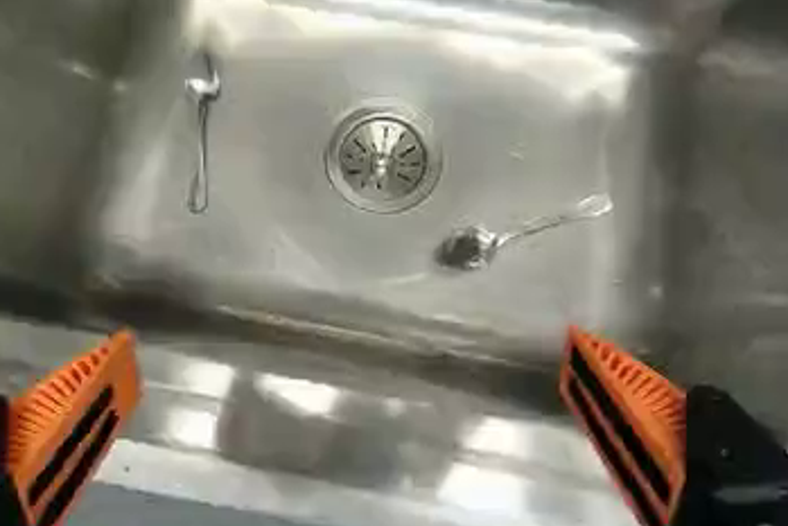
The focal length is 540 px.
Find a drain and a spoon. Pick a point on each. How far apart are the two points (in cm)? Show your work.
Drain: pixel (382, 163), depth ~ 51.4 cm
Spoon: pixel (473, 244), depth ~ 48.9 cm
Gap across the image ~ 11.0 cm
Depth gap = 51.4 - 48.9 = 2.5 cm
Straight-line distance = sqrt(gap across the image**2 + depth gap**2) = sqrt(11.0**2 + 2.5**2) = 11.3 cm
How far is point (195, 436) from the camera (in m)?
0.271
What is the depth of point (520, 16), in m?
0.528
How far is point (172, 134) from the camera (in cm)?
51.6
